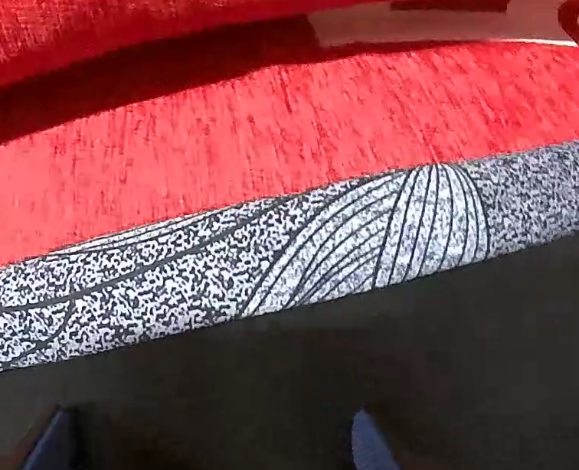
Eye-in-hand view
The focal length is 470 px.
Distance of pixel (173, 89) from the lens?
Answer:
Approximately 19.1 cm
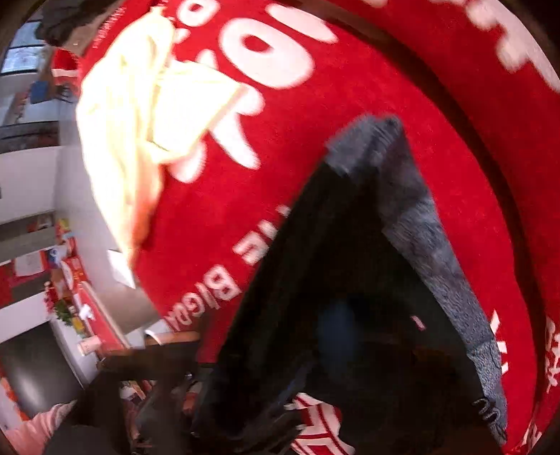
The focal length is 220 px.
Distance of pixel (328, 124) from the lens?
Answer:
Approximately 16.8 cm
